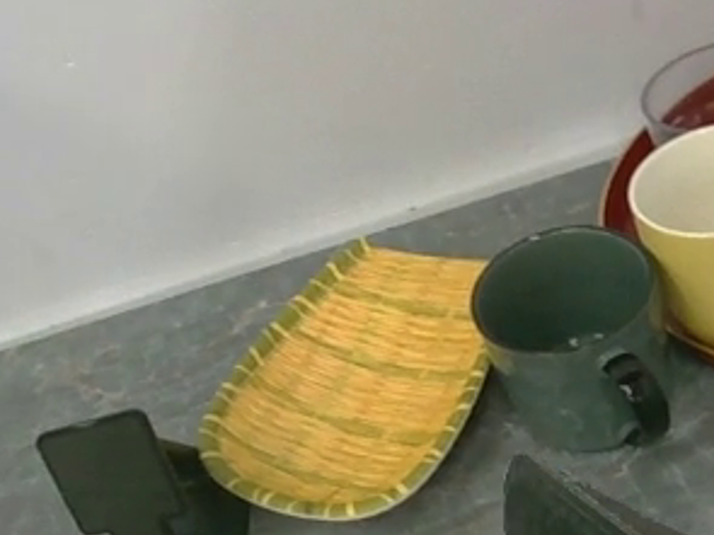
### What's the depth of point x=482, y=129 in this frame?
~711 mm

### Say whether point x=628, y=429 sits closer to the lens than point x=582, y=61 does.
yes

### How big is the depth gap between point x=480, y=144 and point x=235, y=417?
~130 mm

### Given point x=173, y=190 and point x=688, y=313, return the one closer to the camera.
point x=688, y=313

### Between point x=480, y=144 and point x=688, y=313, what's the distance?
~259 mm

